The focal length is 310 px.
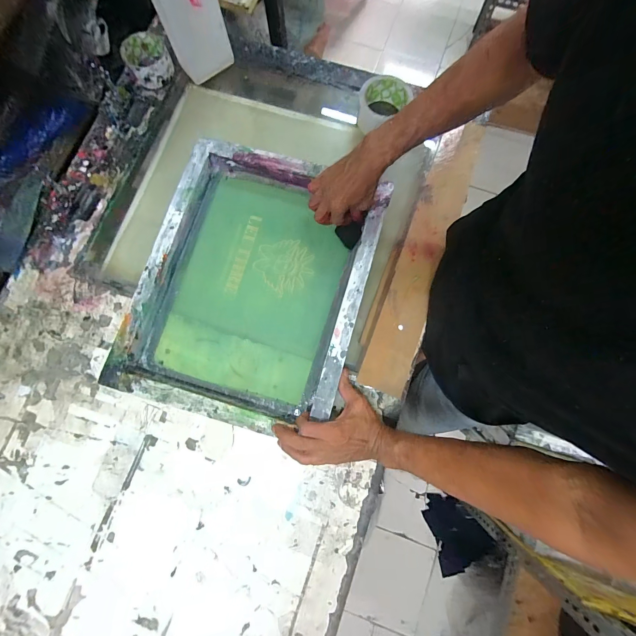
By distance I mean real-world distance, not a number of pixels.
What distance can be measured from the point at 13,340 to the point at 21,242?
36.6cm

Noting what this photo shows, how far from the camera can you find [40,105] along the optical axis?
701mm

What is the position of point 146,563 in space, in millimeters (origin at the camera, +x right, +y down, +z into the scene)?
(-254, 363, 463)

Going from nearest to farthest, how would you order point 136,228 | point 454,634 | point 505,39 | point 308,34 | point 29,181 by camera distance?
point 505,39 < point 136,228 < point 29,181 < point 454,634 < point 308,34

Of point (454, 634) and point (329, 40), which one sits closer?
point (454, 634)

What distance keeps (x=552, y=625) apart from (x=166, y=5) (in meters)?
1.451

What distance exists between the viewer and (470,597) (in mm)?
1049

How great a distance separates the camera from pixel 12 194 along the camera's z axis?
72.2cm

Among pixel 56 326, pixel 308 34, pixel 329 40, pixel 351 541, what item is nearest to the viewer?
pixel 351 541

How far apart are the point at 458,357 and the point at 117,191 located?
0.657 metres

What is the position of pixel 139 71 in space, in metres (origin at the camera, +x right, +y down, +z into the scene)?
(-0.331, -0.456, 0.579)

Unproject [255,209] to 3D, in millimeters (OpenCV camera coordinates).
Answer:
(-112, -197, 566)

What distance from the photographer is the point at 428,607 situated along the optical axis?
109.9cm

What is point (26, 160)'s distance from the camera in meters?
0.726

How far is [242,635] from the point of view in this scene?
444 millimetres

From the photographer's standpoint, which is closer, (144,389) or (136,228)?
(144,389)

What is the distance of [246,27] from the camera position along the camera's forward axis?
1.146m

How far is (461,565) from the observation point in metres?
1.082

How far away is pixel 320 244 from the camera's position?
1.834 feet

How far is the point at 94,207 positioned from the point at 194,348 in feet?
1.056

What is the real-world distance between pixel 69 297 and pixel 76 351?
0.318 feet

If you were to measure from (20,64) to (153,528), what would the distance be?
0.933 m

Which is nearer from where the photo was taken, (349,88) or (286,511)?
(286,511)
